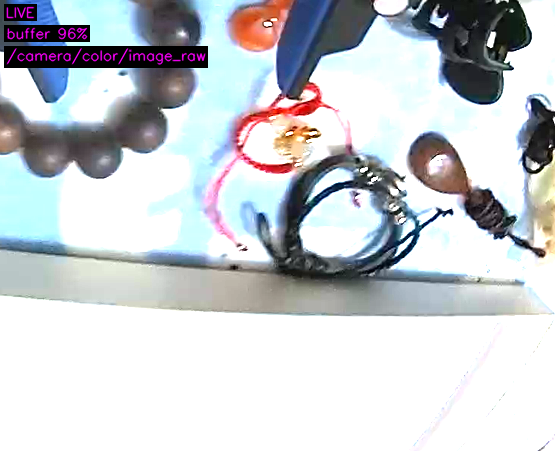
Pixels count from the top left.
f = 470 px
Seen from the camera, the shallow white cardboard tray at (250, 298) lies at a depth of 8 inches.
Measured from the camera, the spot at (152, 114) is 6 inches away.
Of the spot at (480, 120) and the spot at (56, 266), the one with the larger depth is the spot at (480, 120).
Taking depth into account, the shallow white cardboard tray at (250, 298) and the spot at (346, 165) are 3 inches apart.
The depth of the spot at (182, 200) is 8 inches.
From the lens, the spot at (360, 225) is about 9 inches away.
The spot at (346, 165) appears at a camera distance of 8 inches.
